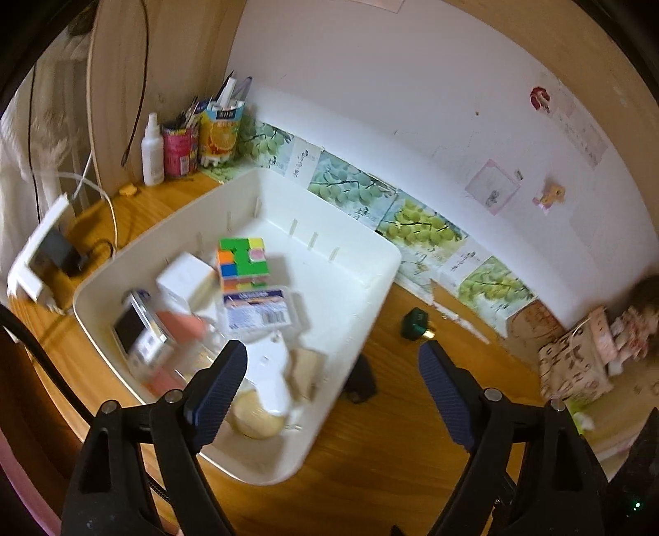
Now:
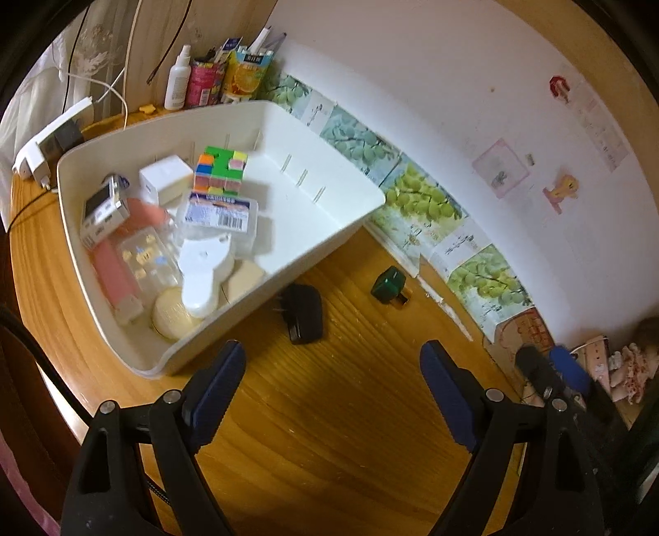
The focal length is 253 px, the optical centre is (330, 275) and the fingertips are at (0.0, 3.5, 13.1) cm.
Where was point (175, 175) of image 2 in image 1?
[197, 278]
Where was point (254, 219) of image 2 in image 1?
[292, 307]
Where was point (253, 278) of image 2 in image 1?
[312, 363]
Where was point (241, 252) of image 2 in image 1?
[288, 339]
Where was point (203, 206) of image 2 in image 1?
[241, 308]
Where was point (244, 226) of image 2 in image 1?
[287, 318]
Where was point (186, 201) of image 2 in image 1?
[222, 307]
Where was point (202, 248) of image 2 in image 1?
[259, 352]
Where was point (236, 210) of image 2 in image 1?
[273, 303]
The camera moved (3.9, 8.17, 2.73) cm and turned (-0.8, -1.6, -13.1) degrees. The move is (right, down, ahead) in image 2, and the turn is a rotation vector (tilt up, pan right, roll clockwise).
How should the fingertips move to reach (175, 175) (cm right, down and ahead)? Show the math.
In image 1: (197, 278)
Lens distortion: too large to triangulate
Estimated depth ≈ 23.7 cm
Right of the camera ≈ -18.0 cm
Down from the camera ≈ -11.6 cm
Offset = (right, down, depth) - fingertips = (-18.0, -11.6, 23.7) - (0.0, 3.5, 13.1) = (-18.0, -15.1, 10.6) cm
Between the fingers? no
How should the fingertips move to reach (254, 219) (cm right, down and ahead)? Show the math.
In image 1: (292, 307)
Lens distortion: small
Corrected for the turn = (292, 307) rotated by (0.8, 1.6, 13.1) degrees = (293, 295)
Shift in y = 295 - 219 = 76 px
Pixels from centre = 295 - 275 = 20 px
Depth = (focal length · move down - pixels from centre · move ahead) / shift = (253 · 8.17 - 20 · 2.73) / 76 = (2067.01 - 54.6) / 76 = 2012.41 / 76 = 26.5 cm
Right of the camera ≈ -8.4 cm
Down from the camera ≈ -6.1 cm
Offset = (right, down, depth) - fingertips = (-8.4, -6.1, 26.5) - (0.0, 3.5, 13.1) = (-8.4, -9.6, 13.4) cm
Between the fingers? no
